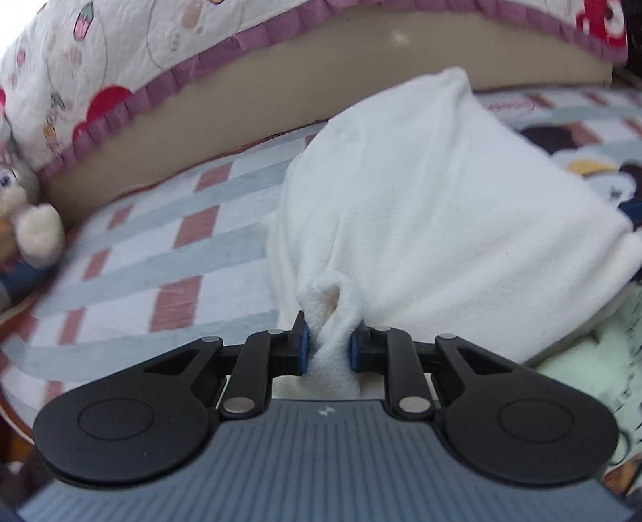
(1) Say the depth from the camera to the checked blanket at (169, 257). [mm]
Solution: About 325 millimetres
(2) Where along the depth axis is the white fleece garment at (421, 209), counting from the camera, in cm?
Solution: About 17.1 centimetres
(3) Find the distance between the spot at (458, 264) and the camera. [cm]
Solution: About 14.6 centimetres
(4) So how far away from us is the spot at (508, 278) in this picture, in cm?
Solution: About 13.5 centimetres
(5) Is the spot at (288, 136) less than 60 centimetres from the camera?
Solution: Yes
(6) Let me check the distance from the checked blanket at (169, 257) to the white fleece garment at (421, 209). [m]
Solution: About 0.288 metres
